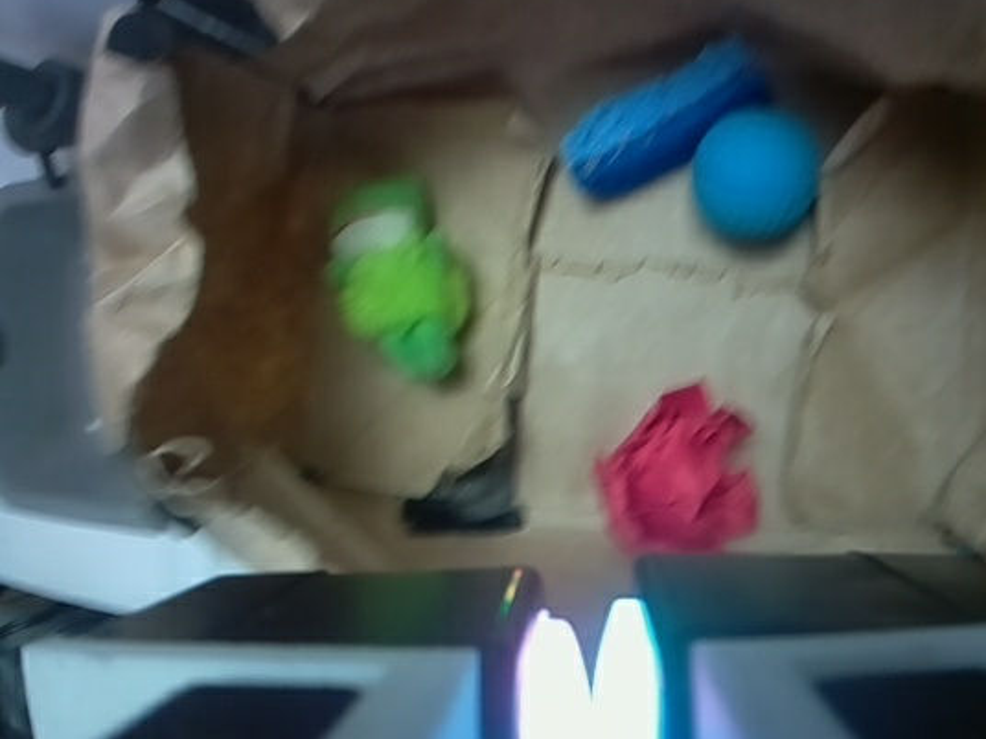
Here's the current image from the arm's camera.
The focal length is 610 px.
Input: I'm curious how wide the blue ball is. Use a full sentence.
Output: The blue ball is roughly 1.5 inches across.
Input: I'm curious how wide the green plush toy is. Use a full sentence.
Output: The green plush toy is roughly 1.8 inches across.
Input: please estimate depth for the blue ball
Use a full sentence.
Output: Looking through the camera, the blue ball is about 7.0 inches away.
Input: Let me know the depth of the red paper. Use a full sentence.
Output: Looking through the camera, the red paper is about 7.6 inches away.
